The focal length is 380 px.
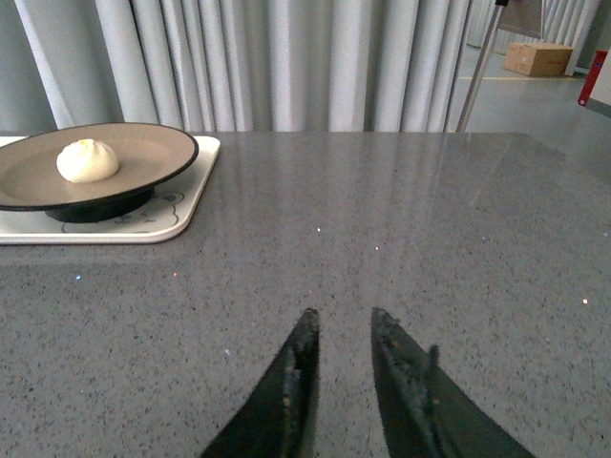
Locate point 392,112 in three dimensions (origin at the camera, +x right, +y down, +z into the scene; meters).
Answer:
(0.149, -0.208, 0.650)

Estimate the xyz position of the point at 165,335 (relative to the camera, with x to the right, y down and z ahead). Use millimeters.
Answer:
(-98, 72, 266)

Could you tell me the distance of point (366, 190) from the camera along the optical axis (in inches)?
18.64

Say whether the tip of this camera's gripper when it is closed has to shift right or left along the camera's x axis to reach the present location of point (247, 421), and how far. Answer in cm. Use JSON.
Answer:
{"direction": "left", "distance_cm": 1.7}

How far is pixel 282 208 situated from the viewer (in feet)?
1.406

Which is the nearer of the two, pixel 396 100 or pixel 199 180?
pixel 199 180

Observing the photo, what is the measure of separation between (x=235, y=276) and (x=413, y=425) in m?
0.268

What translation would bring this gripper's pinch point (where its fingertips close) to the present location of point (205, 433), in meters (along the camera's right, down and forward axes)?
(-0.062, 0.086, 0.105)

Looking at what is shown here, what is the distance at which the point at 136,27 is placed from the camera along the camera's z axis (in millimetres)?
554

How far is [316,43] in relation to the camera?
61.1cm

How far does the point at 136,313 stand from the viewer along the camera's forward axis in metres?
0.284

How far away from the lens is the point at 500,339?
0.266 metres

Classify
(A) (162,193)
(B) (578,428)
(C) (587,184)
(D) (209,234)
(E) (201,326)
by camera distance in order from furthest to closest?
(C) (587,184) → (A) (162,193) → (D) (209,234) → (E) (201,326) → (B) (578,428)

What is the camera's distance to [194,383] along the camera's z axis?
23.3 centimetres

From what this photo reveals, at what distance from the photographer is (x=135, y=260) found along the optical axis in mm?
341

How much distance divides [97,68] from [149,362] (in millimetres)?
546

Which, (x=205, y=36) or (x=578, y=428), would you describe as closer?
(x=578, y=428)

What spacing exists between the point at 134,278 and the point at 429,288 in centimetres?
24.7

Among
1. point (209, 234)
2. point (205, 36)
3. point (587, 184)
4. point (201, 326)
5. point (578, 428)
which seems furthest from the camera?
point (205, 36)

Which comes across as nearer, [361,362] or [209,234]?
[361,362]

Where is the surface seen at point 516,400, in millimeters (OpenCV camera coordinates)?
(125, 100, 225)

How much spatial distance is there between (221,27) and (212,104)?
0.116 m

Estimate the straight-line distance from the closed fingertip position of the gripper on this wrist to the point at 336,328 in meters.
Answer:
0.180

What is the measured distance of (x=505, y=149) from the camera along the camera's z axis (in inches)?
23.81

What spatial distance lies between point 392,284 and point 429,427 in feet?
0.857

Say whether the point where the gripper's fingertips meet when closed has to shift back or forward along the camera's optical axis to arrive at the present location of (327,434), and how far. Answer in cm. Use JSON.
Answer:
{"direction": "forward", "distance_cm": 10.5}

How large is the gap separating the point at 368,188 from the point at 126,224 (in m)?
0.280
